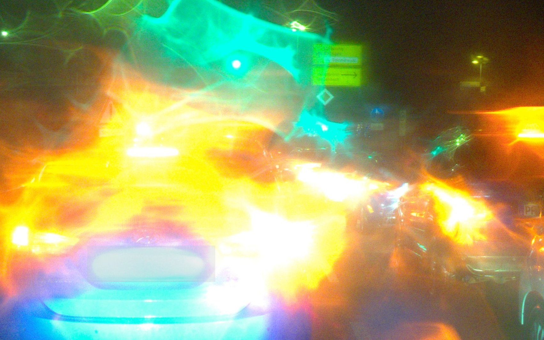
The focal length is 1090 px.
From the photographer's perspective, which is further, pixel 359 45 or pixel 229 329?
pixel 359 45

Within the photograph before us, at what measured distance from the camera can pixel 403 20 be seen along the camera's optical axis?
1947 inches

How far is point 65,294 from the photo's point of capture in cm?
562

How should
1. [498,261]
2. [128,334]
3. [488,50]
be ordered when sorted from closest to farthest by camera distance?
[128,334]
[498,261]
[488,50]

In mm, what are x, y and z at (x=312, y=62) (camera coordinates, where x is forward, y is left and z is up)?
(49851, -1835, 4906)

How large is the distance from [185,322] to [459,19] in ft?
148

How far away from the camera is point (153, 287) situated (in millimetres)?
5580

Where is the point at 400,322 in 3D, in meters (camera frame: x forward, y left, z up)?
(9.57, -1.12, -1.32)

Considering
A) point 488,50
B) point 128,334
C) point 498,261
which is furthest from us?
point 488,50

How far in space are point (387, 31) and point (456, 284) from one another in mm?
40557

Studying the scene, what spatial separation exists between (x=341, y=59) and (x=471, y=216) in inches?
1578

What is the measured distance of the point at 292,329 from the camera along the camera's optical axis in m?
5.63

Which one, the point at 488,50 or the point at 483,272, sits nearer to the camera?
the point at 483,272

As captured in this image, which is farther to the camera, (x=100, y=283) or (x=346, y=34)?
(x=346, y=34)

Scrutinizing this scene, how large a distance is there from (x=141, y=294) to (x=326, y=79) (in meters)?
44.5

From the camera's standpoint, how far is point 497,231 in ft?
32.3

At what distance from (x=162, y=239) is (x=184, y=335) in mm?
499

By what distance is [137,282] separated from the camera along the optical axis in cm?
559

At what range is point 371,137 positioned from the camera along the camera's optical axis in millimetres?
46040

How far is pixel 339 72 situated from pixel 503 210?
40.2 metres

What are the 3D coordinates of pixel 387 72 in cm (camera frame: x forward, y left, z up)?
(4976, -527, 442)

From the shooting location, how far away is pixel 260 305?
560 cm

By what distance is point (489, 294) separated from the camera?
32.4 feet
